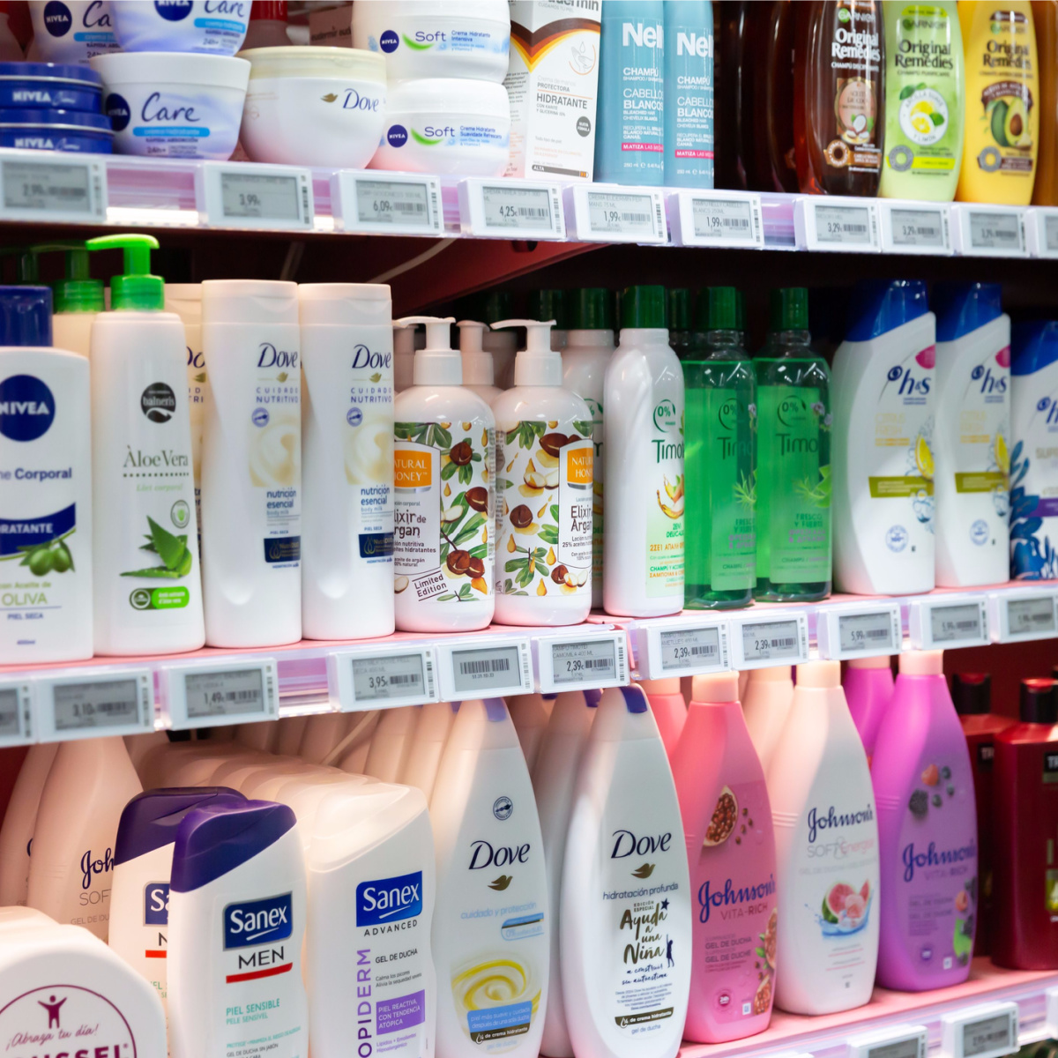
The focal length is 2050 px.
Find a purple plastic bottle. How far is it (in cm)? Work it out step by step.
Pixel: (925, 831)
Endpoints: (921, 651), (927, 987)
Apparent size = √((927 - 921)² + (987 - 651)²) = 336 px
Actual size ≈ 23.4 cm
Distance = focal length · actual size / apparent size = 2050 · 23.4 / 336 = 142.8 cm
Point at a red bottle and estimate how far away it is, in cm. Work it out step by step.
Pixel: (983, 781)
Endpoints: (977, 673), (987, 952)
Apparent size = √((987 - 977)² + (952 - 673)²) = 279 px
Actual size ≈ 20.7 cm
Distance = focal length · actual size / apparent size = 2050 · 20.7 / 279 = 152.1 cm
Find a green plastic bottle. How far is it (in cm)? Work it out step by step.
Pixel: (718, 458)
Endpoints: (718, 286), (718, 607)
Apparent size = 607 - 286 = 321 px
Actual size ≈ 21.1 cm
Distance = focal length · actual size / apparent size = 2050 · 21.1 / 321 = 134.8 cm
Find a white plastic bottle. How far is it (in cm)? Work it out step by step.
Pixel: (143, 466)
Endpoints: (130, 234), (149, 651)
Apparent size = √((149 - 130)² + (651 - 234)²) = 417 px
Actual size ≈ 23.6 cm
Distance = focal length · actual size / apparent size = 2050 · 23.6 / 417 = 116.0 cm
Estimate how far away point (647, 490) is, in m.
1.300
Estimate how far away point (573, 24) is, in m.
1.299
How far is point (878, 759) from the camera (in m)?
1.435
